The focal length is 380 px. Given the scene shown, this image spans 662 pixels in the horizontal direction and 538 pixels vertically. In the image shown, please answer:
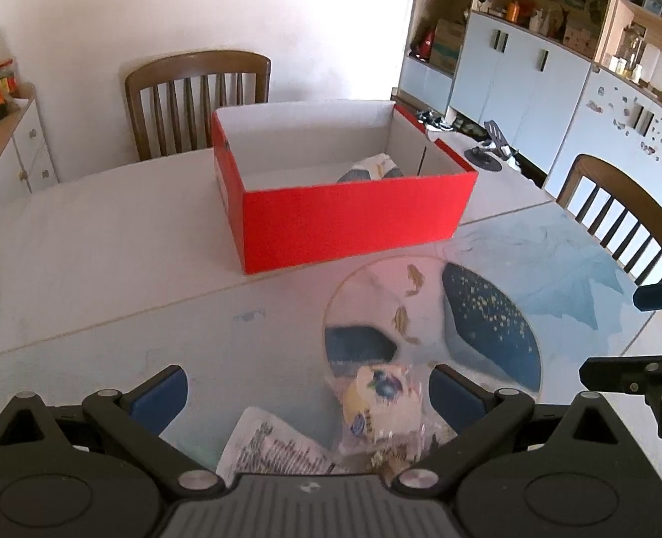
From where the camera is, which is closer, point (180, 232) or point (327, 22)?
point (180, 232)

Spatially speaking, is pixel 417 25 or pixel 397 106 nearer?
pixel 397 106

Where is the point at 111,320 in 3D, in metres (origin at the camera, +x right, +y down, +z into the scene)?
(-0.226, 0.050, 0.356)

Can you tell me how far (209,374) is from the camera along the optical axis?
0.331m

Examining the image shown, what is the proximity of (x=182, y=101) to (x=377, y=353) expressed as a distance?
103.4 cm

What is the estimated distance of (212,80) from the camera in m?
1.049

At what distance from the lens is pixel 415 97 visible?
2.450 meters

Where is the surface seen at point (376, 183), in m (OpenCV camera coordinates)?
(0.045, -0.084, 0.377)

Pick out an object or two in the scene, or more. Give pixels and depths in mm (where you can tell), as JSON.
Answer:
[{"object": "clear-wrapped blueberry snack", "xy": [377, 409]}, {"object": "white printed sachet", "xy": [270, 447], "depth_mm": 274}, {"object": "red box", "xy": [352, 218], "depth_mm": 404}, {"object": "wooden chair", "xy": [198, 66], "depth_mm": 994}]

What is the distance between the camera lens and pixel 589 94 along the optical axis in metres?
1.446

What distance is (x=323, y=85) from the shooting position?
1246mm

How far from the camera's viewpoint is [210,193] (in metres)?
0.520

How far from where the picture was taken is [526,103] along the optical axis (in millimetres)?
1778

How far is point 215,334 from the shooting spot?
361mm

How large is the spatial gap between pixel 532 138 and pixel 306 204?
6.425 feet

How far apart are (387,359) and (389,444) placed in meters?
0.105

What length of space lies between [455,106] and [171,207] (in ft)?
7.122

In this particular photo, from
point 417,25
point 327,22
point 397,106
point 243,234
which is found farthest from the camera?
point 417,25
